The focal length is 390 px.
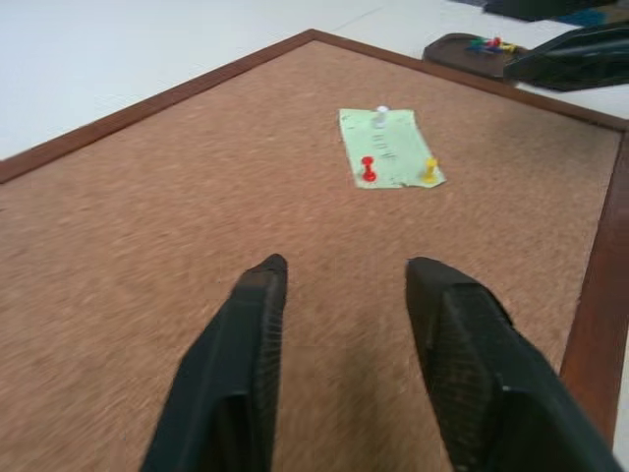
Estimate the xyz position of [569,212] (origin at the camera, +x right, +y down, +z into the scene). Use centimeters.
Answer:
(13.1, -1.4, 19.6)

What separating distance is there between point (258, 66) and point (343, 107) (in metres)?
0.09

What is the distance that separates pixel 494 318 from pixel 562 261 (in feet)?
0.42

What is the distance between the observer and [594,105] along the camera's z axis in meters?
0.29

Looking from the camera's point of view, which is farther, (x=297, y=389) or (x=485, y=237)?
(x=485, y=237)

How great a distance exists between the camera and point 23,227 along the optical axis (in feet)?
0.57

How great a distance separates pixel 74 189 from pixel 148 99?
0.320ft

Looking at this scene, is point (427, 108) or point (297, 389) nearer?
point (297, 389)

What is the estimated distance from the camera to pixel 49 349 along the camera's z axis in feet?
0.44

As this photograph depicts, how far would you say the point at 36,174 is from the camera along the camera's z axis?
20.3 centimetres

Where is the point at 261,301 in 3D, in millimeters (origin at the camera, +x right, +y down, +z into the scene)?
(-11, 13, 81)

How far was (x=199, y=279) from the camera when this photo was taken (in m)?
0.16

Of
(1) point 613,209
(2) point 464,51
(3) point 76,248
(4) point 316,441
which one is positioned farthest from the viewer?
(2) point 464,51

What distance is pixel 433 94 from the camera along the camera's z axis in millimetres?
286

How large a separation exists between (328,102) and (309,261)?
0.15 m

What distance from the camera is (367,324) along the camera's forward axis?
0.476 ft

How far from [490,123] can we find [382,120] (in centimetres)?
7.5

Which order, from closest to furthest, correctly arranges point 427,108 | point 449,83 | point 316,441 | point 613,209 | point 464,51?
point 316,441, point 613,209, point 427,108, point 449,83, point 464,51

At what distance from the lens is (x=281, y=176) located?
0.681ft

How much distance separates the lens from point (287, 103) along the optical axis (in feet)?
0.88

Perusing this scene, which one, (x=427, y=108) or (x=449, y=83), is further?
(x=449, y=83)

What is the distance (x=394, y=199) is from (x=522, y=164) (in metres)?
0.09

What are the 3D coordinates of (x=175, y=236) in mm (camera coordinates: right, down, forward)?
(-62, -1, 173)
